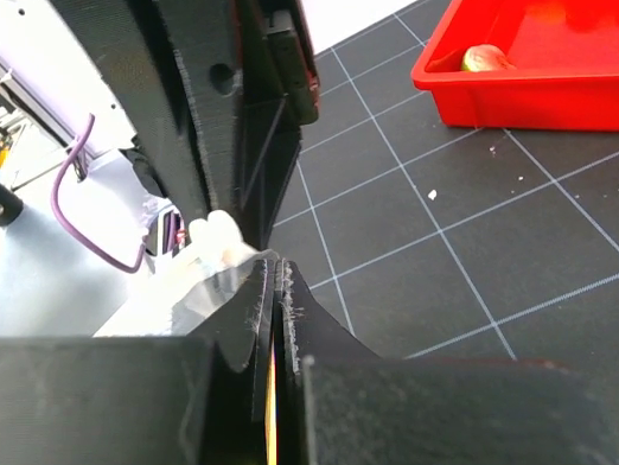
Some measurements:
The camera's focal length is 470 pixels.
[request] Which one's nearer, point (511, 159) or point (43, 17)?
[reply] point (43, 17)
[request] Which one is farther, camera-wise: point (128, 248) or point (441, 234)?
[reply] point (128, 248)
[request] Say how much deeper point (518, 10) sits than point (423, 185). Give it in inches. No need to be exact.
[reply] 4
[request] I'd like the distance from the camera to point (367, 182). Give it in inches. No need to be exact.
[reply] 20
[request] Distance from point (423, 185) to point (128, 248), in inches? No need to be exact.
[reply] 16
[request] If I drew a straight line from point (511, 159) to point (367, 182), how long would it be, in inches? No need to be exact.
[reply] 6
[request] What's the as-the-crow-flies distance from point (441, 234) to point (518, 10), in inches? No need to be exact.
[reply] 14
